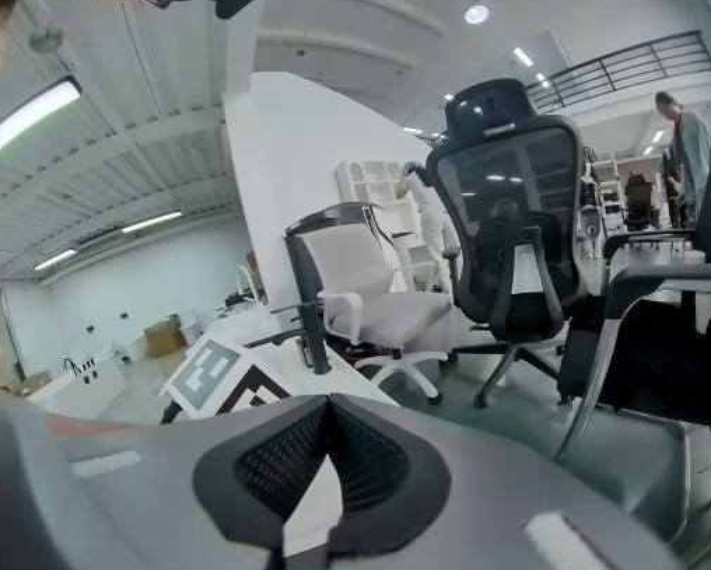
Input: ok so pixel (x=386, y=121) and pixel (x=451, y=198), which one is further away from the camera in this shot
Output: pixel (x=386, y=121)
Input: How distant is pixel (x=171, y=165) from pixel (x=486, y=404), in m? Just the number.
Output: 3.97
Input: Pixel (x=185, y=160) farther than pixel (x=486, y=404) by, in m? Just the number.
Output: 1.36
